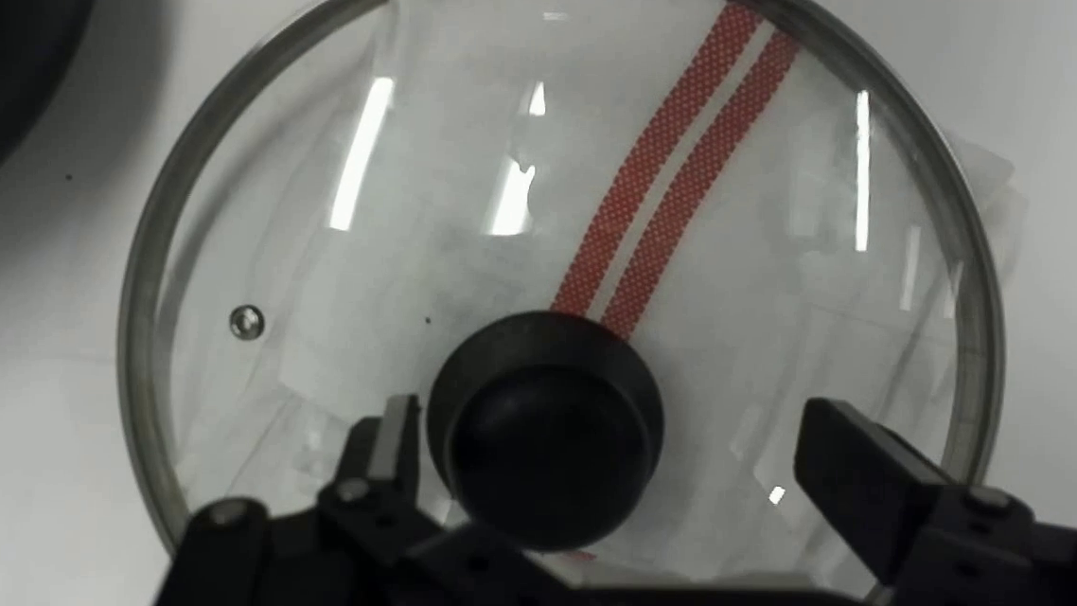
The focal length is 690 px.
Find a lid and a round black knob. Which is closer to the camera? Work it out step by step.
Lid: pixel (657, 167), depth ≈ 20.4 cm
Round black knob: pixel (543, 401), depth ≈ 17.2 cm
Compare the depths: 17.2 < 20.4
Closer: round black knob
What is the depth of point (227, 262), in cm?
22.8
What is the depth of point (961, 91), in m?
0.232
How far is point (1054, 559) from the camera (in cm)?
11.1
